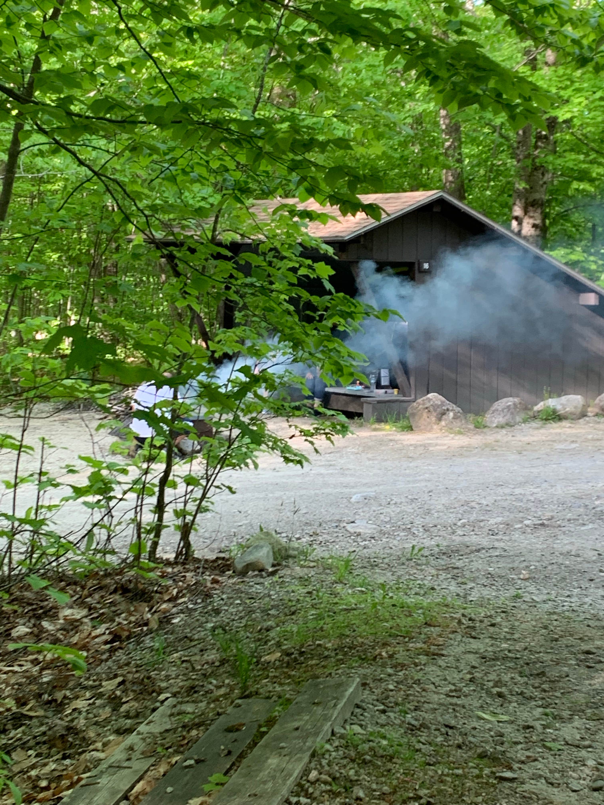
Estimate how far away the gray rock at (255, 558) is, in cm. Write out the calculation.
Opposite edges: (233, 561), (273, 561)
Actual size ≈ 30.5 cm
Size in the image = 273 − 233 = 40 px
Focal length ≈ 750 px
Distance = focal length × actual size ÷ size in the image = 750 × 30.5 ÷ 40 = 571.9 cm
